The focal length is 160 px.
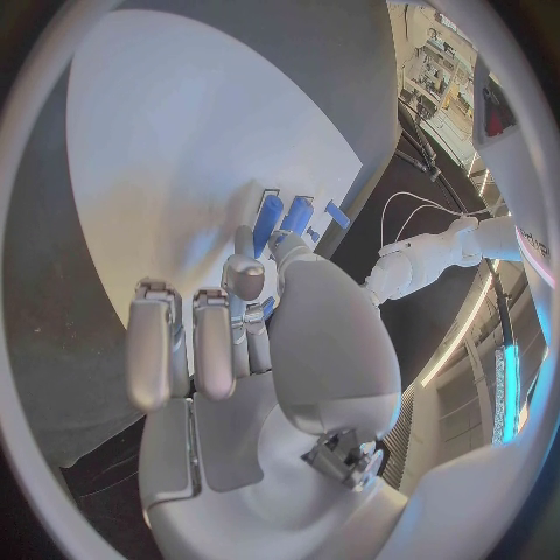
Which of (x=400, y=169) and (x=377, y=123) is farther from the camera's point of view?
(x=400, y=169)

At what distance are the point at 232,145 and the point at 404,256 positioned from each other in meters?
0.425

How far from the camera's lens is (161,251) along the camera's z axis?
0.294 feet

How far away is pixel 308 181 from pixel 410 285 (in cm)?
34.5

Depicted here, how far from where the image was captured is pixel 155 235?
8.0 cm

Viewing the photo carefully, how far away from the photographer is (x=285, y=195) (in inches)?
6.02

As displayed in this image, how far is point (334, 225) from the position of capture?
0.400 meters

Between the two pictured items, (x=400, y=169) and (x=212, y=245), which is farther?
(x=400, y=169)

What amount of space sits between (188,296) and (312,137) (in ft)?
0.558

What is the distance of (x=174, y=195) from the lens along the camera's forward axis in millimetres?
75

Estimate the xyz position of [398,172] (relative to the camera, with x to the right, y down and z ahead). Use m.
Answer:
(0.533, -0.370, 0.494)

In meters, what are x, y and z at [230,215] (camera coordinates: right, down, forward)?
(-0.035, -0.041, 0.119)

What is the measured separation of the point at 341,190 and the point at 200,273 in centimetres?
26.3

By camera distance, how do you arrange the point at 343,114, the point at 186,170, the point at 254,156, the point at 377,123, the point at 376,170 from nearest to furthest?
the point at 186,170
the point at 254,156
the point at 343,114
the point at 377,123
the point at 376,170

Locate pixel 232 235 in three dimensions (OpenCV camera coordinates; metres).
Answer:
(-0.037, -0.032, 0.136)

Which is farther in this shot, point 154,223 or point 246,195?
point 246,195

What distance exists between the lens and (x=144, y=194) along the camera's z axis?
61 mm

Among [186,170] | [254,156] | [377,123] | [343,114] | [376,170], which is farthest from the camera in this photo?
[376,170]

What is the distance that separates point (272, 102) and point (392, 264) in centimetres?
38.3

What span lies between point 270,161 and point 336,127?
9.8cm

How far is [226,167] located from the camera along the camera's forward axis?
9.0 cm

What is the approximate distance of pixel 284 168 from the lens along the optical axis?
0.127 metres

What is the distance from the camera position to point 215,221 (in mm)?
111
